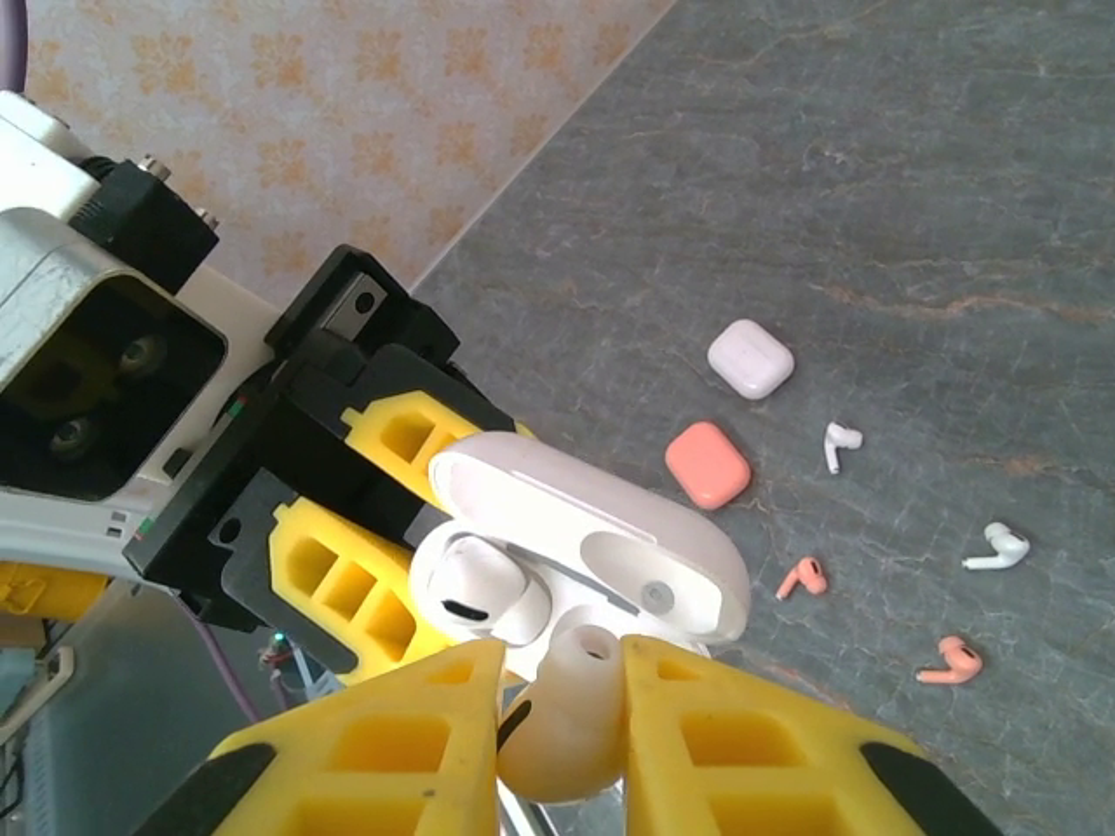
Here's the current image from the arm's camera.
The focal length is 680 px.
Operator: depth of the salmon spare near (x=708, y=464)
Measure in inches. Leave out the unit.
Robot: 18.2
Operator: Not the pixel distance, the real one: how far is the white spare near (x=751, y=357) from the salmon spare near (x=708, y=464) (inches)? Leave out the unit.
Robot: 3.2
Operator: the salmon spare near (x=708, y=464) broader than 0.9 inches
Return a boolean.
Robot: true
